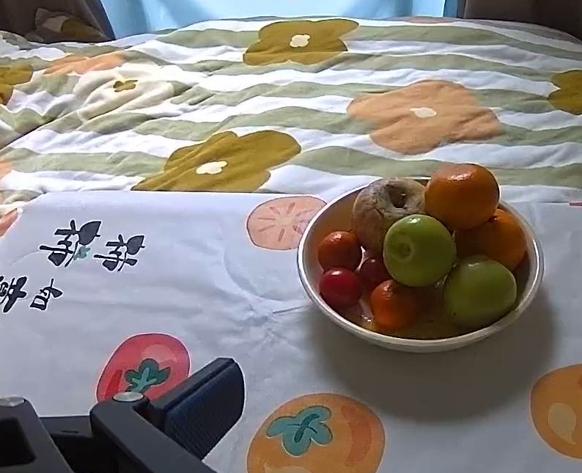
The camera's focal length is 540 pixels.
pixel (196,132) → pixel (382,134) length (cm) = 37.2
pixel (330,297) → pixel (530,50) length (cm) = 104.7
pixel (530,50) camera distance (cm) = 117.0
